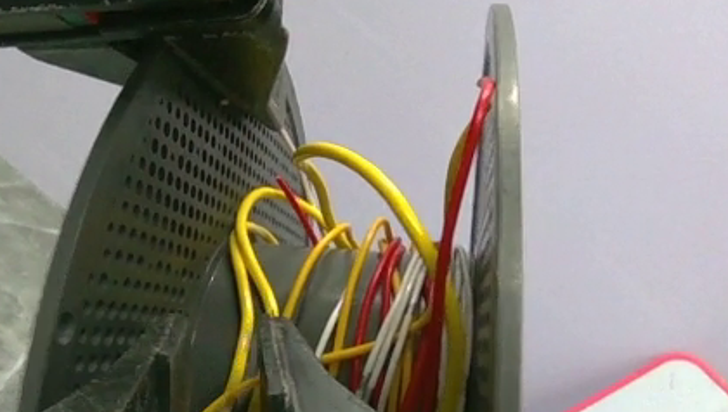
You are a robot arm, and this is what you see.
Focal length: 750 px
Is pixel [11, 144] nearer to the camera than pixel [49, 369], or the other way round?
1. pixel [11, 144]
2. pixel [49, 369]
2
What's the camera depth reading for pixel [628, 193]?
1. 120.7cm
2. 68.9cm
2
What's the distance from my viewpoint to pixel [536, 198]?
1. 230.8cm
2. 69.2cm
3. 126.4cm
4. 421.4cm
2
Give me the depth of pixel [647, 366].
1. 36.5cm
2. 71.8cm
2
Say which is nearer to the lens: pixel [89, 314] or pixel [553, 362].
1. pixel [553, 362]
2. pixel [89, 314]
2
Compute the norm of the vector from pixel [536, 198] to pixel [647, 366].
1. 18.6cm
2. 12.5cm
1
